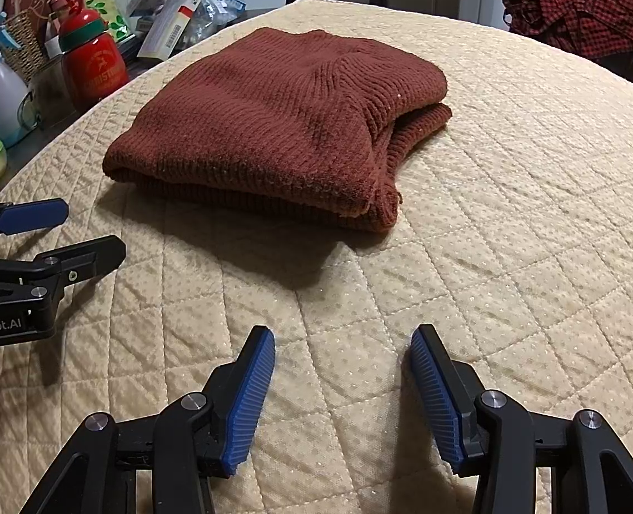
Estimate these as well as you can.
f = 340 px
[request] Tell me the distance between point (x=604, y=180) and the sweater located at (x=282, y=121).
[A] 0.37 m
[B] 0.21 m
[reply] [B] 0.21 m
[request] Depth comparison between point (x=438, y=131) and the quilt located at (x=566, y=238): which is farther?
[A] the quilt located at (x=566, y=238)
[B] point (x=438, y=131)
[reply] [B] point (x=438, y=131)
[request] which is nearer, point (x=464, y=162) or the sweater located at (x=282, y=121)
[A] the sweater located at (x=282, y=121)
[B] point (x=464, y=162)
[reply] [A] the sweater located at (x=282, y=121)
